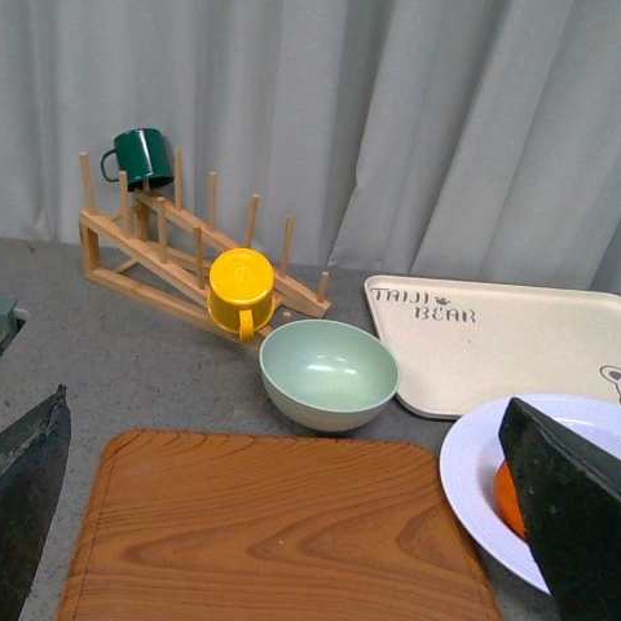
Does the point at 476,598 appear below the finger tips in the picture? yep
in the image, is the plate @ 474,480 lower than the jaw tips yep
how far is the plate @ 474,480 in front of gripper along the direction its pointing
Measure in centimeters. 22.6
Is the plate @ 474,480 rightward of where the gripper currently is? yep
